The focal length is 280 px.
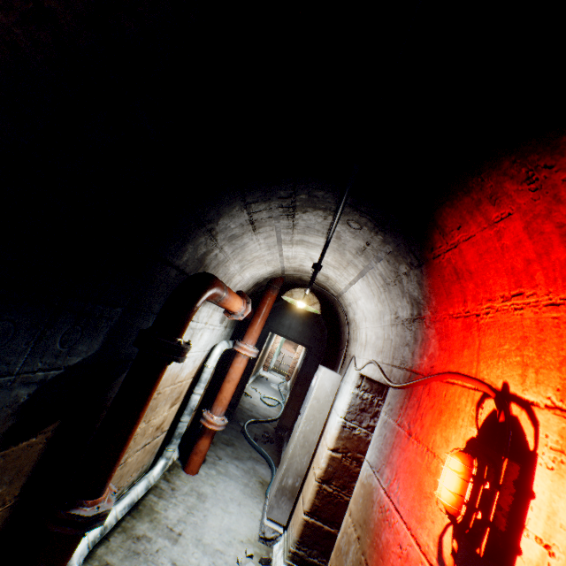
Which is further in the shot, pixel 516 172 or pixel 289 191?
pixel 289 191

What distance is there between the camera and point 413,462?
1407mm

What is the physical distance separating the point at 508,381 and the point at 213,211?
1.68 m

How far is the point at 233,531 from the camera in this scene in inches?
122

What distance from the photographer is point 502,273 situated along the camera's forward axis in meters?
1.08

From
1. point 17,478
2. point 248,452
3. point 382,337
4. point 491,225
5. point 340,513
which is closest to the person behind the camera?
point 491,225

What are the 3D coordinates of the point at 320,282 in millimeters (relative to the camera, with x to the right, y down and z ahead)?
(546, -6, 4113)

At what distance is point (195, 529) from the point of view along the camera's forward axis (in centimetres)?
290

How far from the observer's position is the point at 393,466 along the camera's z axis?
1.58 m

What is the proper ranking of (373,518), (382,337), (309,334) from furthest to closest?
(309,334) → (382,337) → (373,518)

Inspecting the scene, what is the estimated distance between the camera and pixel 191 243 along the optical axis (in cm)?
188

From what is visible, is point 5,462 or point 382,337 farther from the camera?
point 382,337

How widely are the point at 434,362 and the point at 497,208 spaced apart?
0.87 m

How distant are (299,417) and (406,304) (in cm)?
250

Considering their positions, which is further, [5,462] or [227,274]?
[227,274]

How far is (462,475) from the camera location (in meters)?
0.89

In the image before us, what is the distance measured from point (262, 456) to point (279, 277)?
343 cm

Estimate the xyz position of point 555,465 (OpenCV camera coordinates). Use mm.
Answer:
(736, 493, 764)

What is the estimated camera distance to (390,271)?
2.07 m

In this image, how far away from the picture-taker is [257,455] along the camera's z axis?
5160 millimetres

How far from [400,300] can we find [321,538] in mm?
2581

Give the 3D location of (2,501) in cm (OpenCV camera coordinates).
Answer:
(-127, 99, 128)

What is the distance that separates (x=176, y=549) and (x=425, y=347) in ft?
9.48
